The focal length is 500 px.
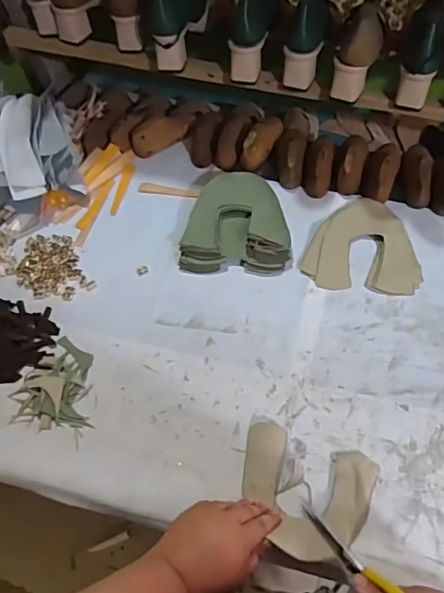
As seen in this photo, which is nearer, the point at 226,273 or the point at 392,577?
the point at 392,577

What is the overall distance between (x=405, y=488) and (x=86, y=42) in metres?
0.94

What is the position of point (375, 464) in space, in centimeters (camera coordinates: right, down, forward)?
(18.9, 20.7, 60.3)

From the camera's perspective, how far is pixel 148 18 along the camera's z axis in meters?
0.90

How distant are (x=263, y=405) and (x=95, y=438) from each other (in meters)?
0.22

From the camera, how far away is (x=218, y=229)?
0.81 meters

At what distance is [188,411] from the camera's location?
2.184 feet

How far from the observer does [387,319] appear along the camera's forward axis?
2.344 ft

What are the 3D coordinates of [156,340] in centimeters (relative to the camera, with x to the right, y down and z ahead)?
(-9.5, 6.4, 72.9)

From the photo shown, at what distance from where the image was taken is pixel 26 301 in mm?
784

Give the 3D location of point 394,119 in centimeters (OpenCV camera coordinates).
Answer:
(39.4, -40.4, 111.4)

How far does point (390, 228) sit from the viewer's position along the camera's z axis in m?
0.78

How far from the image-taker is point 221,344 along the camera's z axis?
714mm

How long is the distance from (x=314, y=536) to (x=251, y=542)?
9.0cm

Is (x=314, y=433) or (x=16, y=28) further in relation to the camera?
(x=16, y=28)

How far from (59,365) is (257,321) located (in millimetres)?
288

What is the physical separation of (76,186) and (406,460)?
26.49 inches

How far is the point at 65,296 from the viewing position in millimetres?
787

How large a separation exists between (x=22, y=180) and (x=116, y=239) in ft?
0.58

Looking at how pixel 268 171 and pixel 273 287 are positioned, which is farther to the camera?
pixel 268 171

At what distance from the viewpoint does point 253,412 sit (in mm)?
659

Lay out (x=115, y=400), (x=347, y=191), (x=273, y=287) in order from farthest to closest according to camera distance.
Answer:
(x=347, y=191) > (x=273, y=287) > (x=115, y=400)

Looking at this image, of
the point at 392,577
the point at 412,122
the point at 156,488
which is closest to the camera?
the point at 392,577
